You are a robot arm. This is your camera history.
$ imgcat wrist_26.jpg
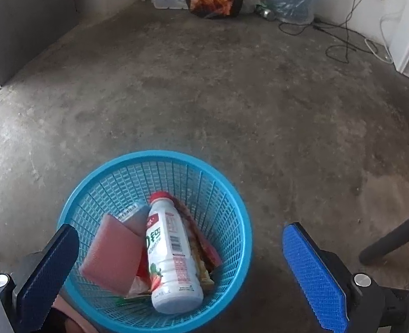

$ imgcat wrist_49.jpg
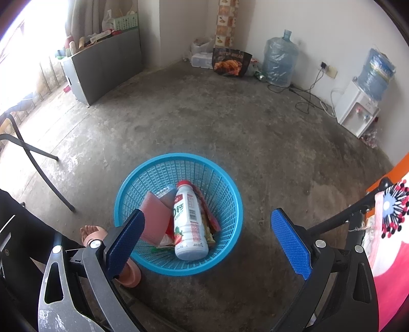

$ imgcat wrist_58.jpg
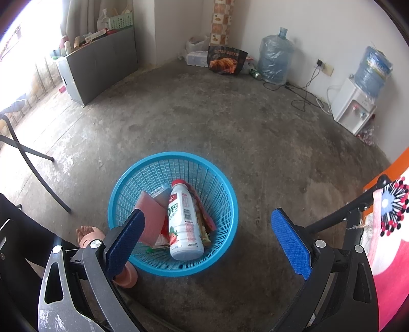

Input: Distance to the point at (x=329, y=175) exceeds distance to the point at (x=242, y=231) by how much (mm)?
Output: 151
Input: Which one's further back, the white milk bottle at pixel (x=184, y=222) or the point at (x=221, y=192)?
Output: point at (x=221, y=192)
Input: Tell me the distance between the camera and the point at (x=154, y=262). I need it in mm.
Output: 238
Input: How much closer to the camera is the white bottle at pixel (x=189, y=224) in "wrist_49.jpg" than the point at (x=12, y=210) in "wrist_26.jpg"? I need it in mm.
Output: 224
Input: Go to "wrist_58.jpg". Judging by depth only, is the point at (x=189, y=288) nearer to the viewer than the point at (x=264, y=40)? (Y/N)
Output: Y
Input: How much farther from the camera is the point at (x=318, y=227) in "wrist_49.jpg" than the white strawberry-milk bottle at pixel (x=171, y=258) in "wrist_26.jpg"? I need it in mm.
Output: 100
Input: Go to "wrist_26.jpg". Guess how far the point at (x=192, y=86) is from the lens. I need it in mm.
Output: 741
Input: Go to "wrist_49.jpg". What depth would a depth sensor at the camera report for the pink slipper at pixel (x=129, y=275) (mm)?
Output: 319
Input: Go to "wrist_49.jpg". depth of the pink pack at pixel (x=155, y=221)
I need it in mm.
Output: 307
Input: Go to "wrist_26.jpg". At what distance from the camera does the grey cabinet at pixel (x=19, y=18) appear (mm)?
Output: 716
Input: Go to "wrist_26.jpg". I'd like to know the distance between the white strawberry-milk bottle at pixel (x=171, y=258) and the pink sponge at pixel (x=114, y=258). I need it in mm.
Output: 89
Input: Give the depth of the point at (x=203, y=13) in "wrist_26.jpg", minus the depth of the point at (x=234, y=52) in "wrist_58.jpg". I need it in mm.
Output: 155
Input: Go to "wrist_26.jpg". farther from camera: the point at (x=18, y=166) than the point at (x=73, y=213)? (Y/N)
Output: Y
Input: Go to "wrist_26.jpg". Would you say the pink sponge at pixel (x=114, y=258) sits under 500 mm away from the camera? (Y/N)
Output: Y
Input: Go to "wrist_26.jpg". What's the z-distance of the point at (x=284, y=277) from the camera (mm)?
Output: 447
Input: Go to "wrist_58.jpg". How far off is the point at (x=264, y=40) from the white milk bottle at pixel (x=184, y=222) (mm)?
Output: 1246
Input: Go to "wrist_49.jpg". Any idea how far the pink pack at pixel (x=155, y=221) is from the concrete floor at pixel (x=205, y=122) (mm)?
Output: 511
